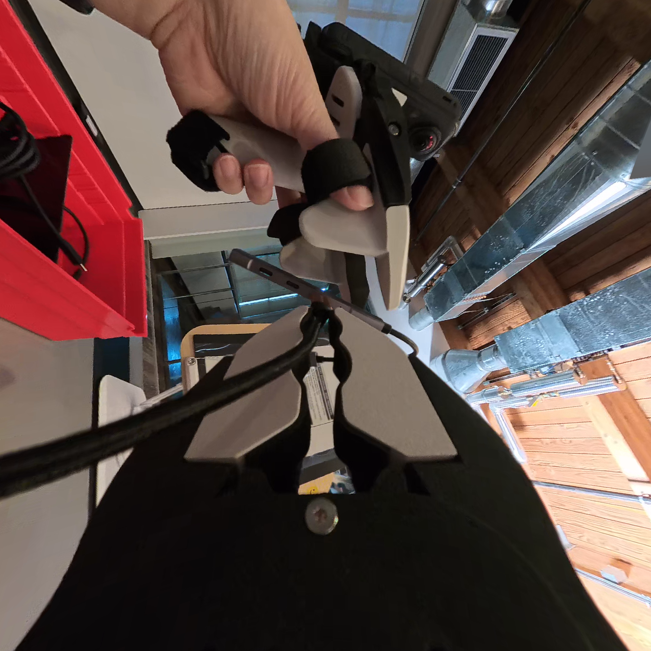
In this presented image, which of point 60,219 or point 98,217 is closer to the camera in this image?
point 60,219

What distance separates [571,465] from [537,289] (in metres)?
1.645

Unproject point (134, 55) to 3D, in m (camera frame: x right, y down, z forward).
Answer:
(-1.406, -1.989, 2.010)

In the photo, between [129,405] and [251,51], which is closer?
[251,51]

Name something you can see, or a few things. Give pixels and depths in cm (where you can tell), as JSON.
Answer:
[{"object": "hub", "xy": [268, 273], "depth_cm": 16.1}, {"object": "red bin", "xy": [70, 281], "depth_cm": 24.2}, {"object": "black usb-c cable", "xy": [211, 398]}]

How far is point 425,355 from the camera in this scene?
3165mm

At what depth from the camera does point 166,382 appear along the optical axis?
2919 mm

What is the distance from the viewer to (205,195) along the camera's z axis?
3.212 m

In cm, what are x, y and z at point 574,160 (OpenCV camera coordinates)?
(130.5, -86.6, 143.1)

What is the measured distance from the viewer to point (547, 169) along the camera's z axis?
1.562m

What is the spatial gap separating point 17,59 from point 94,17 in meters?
2.665

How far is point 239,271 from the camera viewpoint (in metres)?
4.891

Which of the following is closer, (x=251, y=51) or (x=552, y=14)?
(x=251, y=51)

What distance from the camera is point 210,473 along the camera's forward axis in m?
0.061

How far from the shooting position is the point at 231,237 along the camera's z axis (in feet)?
11.572

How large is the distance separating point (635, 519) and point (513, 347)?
160.3 cm

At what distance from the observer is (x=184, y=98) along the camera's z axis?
139 mm

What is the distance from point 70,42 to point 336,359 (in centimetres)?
314.8
